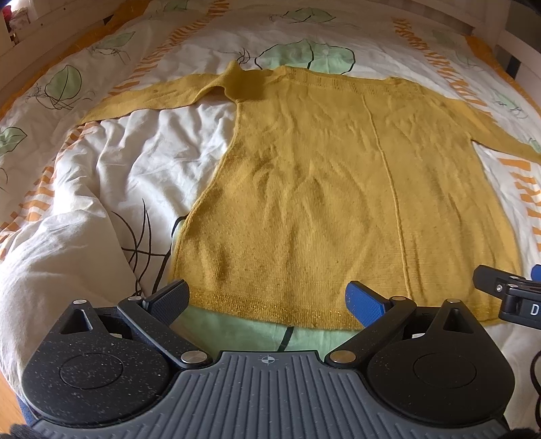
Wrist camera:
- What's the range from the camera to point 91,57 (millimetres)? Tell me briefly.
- Its depth is about 455 mm.
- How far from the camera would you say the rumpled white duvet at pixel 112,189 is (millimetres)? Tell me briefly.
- Roughly 256 mm from the viewpoint.
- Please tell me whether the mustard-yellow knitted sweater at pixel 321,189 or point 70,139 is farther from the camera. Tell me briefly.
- That's point 70,139.
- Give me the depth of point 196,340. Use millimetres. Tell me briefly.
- About 183 mm from the camera.
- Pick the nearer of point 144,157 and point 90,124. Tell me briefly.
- The closer one is point 144,157.
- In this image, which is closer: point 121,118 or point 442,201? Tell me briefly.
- The closer one is point 442,201.
